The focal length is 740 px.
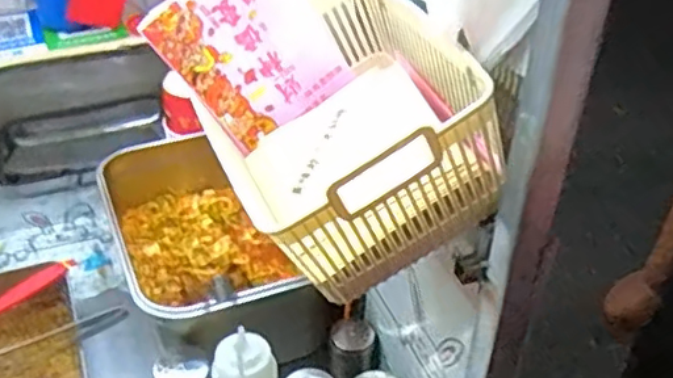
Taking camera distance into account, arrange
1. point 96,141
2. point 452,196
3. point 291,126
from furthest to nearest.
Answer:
point 96,141 > point 291,126 > point 452,196

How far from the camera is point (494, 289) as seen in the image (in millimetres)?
507

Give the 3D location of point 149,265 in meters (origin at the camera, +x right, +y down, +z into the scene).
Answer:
(-0.254, 0.104, 0.973)

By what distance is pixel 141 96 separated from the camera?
1.398m

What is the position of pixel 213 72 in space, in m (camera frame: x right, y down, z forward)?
(-0.100, -0.093, 0.587)

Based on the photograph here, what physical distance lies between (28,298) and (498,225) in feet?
2.259

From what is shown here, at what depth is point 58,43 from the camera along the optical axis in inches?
43.30

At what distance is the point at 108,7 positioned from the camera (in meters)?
1.084

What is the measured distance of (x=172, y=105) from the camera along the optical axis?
1103mm

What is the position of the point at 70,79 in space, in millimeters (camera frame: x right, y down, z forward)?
(-462, -190, 1247)

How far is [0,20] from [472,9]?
919 millimetres

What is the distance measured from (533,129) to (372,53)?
0.244m

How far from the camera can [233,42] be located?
58.6cm

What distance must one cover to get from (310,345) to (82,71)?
0.671m

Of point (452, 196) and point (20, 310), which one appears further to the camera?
point (20, 310)

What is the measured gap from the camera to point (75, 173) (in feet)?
3.822

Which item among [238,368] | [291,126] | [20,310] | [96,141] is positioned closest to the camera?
[291,126]

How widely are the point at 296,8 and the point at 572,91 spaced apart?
0.841 feet

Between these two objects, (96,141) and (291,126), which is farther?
(96,141)

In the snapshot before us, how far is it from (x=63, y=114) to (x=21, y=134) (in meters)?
0.099

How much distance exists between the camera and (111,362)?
919 mm

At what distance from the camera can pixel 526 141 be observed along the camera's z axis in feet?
1.457
